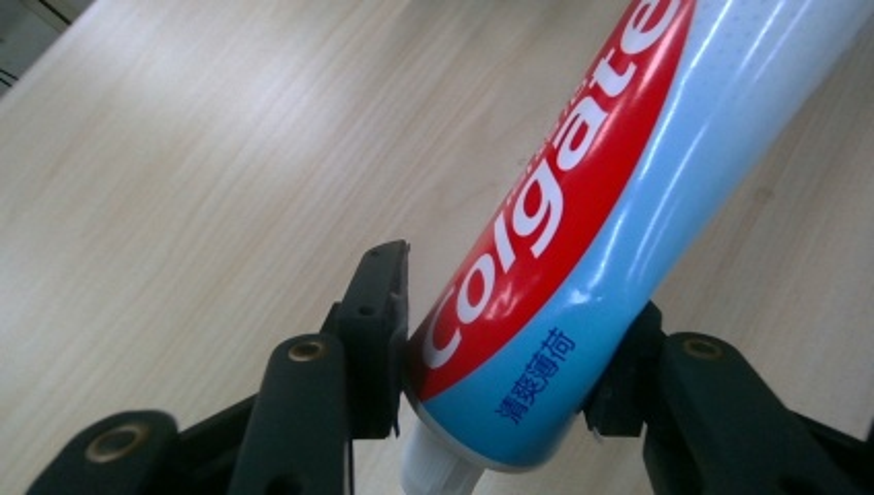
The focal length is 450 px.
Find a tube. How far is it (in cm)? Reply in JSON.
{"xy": [708, 69], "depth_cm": 5.7}
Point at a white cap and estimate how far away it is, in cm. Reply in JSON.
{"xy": [429, 471], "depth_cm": 8.1}
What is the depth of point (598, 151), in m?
0.06
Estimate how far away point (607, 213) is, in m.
0.06
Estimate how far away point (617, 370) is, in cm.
7.1
